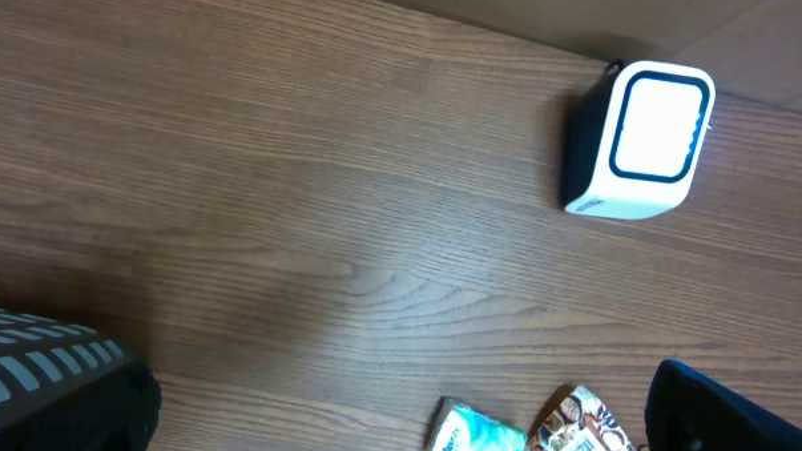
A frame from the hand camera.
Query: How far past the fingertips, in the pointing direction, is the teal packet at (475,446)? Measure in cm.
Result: About 17.6 centimetres.
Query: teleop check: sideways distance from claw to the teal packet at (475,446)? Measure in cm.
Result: Right 8.2 centimetres.
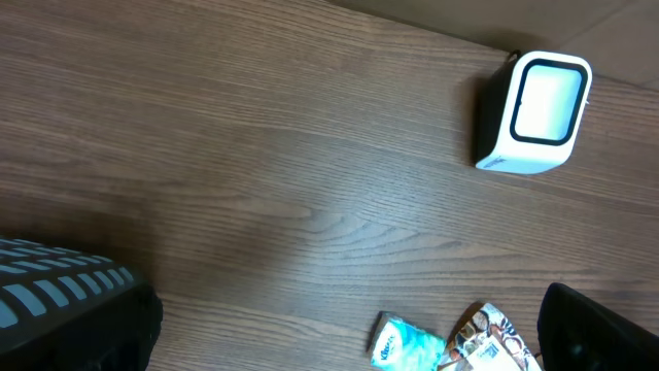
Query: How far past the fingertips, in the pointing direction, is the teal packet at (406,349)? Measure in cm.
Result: About 17.4 centimetres.
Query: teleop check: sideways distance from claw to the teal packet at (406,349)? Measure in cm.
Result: Right 8.1 centimetres.
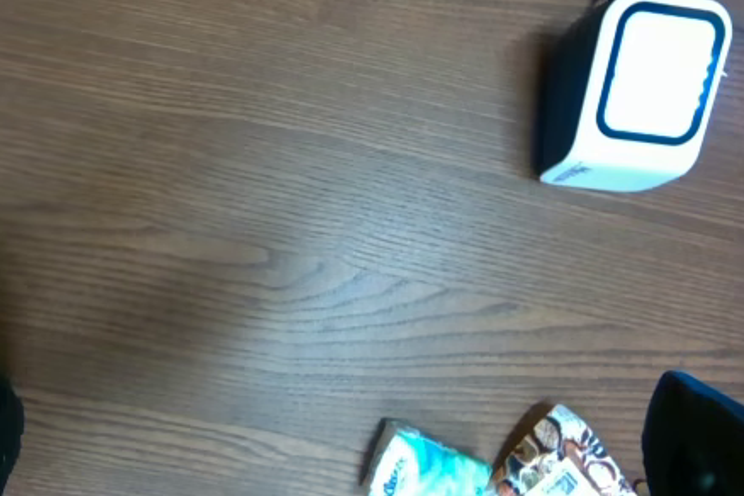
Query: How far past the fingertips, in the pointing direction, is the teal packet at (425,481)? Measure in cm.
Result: About 17.5 centimetres.
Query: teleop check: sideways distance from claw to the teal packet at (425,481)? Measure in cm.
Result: Right 8.2 centimetres.
